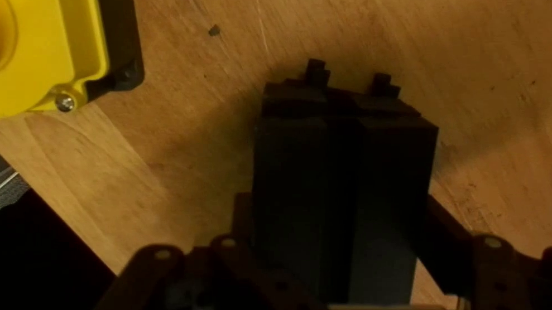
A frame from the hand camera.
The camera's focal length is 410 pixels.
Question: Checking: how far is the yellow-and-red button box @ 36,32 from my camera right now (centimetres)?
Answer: 14.5 cm

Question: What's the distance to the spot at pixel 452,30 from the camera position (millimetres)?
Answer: 209 mm

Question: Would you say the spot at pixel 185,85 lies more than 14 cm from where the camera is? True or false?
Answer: True

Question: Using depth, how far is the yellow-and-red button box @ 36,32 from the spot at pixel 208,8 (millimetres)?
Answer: 86 mm

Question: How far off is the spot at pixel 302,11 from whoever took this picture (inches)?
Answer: 8.1 in

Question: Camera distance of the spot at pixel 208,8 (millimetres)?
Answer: 206 mm

